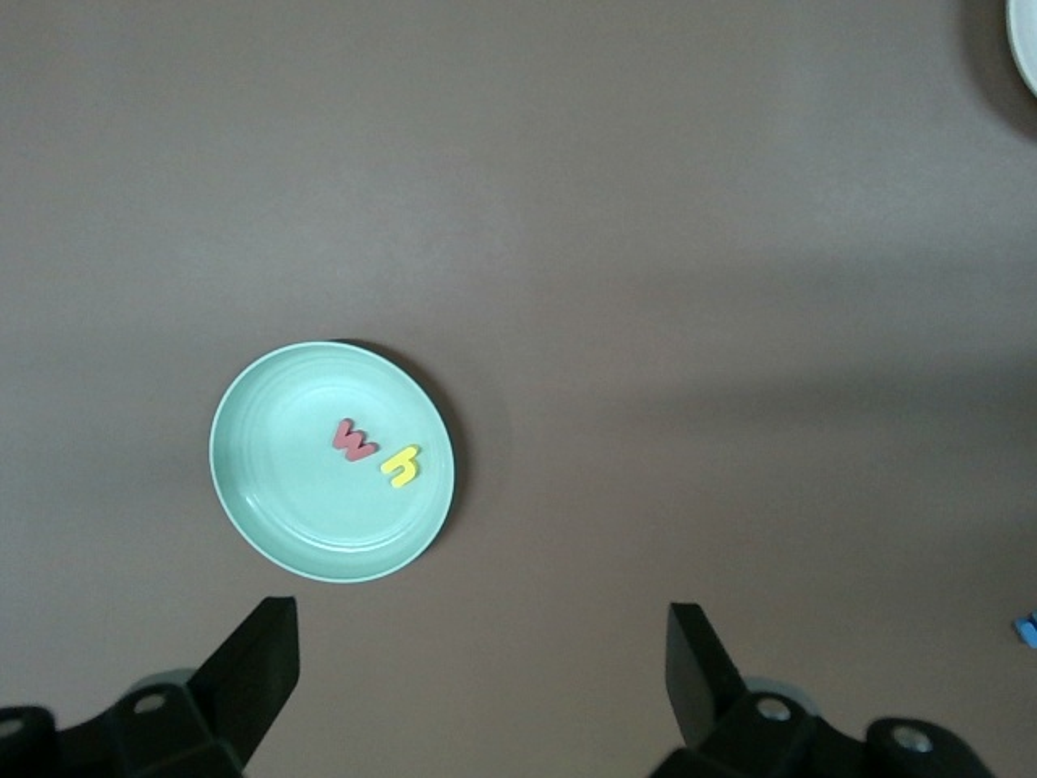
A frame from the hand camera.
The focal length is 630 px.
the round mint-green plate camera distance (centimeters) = 52.5
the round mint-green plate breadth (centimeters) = 19.8
